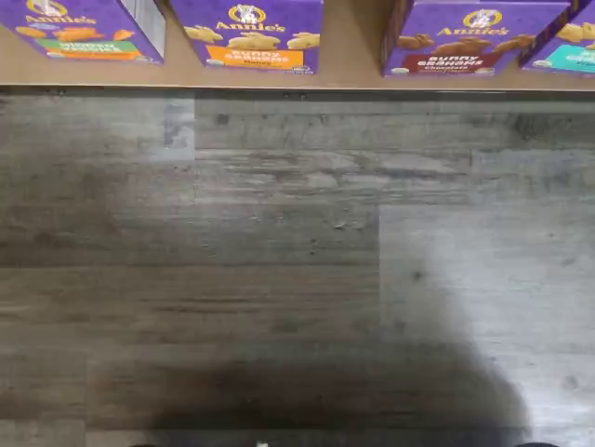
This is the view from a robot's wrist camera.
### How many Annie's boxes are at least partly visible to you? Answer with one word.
Four

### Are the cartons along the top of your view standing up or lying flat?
They are standing upright on the shelf.

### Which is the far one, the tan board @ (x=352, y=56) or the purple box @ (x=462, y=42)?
tan board

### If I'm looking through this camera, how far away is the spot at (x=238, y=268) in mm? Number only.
745

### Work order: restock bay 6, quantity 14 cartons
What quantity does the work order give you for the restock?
14 cartons

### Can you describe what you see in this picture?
A grey wood-look floor with a shadow across it fills most of the view, and a row of purple Annie's snack boxes sits on a tan shelf along the top edge.

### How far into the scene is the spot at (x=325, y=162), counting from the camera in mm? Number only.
752

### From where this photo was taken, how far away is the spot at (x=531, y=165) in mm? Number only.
756

